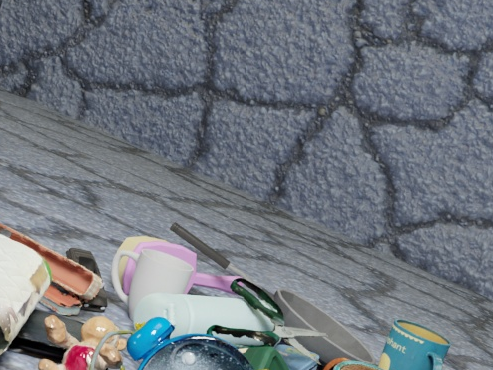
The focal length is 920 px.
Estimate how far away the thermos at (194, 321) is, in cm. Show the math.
Edges: (134, 308), (275, 326)
True size across the view: about 18.2 cm
Size in the image = sqrt((275 - 134)^2 + (326 - 308)^2) = 142 px
Depth = focal length * true size / size in the image = 920 * 18.2 / 142 = 117.9 cm
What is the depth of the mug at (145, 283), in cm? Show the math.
Edges: (117, 294), (182, 259)
True size across the view: about 9.6 cm
Size in the image = sqrt((182 - 117)^2 + (294 - 259)^2) = 74 px
Depth = focal length * true size / size in the image = 920 * 9.6 / 74 = 119.4 cm
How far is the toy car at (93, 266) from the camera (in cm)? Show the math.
Edges: (78, 248), (98, 312)
True size across the view: about 8.7 cm
Size in the image = sqrt((98 - 78)^2 + (312 - 248)^2) = 67 px
Depth = focal length * true size / size in the image = 920 * 8.7 / 67 = 119.5 cm
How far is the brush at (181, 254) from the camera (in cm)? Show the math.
Edges: (119, 279), (236, 275)
True size across the view: about 17.1 cm
Size in the image = sqrt((236 - 119)^2 + (279 - 275)^2) = 117 px
Depth = focal length * true size / size in the image = 920 * 17.1 / 117 = 134.5 cm
